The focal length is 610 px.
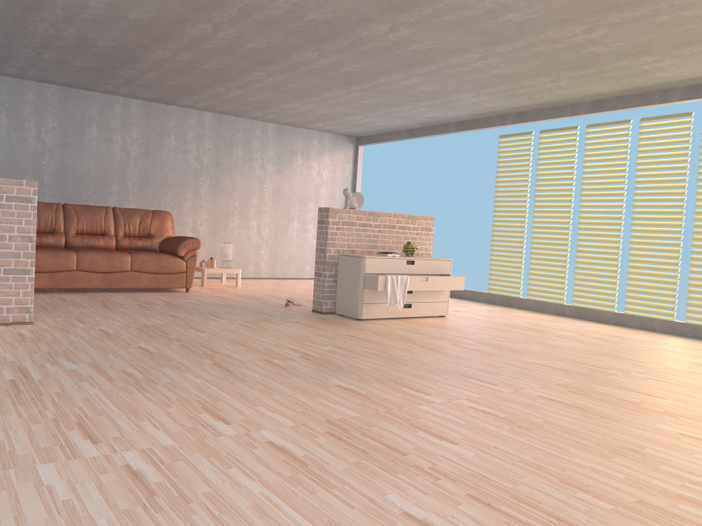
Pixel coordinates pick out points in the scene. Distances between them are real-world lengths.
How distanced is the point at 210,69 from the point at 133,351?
3773 mm

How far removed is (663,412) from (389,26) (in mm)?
3398

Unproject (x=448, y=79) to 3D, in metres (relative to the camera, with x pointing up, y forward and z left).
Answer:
(1.91, 6.32, -1.01)

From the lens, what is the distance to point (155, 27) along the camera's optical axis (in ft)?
17.0

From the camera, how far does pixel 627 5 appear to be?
13.5 feet

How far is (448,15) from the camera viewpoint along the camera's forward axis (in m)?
4.50

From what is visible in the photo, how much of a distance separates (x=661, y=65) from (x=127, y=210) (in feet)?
19.7

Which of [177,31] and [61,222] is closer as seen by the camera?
[177,31]

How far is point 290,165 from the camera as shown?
981cm

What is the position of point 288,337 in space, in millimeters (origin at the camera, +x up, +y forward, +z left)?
(-567, 4589, 473)

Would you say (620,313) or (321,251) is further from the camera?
(620,313)

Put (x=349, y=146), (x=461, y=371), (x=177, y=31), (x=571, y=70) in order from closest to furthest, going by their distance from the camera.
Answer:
(x=461, y=371) < (x=177, y=31) < (x=571, y=70) < (x=349, y=146)

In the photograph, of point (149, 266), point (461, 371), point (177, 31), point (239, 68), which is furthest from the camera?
point (149, 266)

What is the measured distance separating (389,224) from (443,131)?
297cm

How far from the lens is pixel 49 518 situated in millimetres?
1641

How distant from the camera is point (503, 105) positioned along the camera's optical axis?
290 inches

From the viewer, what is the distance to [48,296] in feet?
19.9

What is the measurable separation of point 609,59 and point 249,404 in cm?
444

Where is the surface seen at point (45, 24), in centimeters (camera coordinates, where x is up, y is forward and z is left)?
(208, 531, 267)

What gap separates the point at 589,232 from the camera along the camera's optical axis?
6907 mm

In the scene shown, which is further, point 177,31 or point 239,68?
point 239,68

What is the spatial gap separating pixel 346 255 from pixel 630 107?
3468mm

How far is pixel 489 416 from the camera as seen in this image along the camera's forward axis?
2850mm
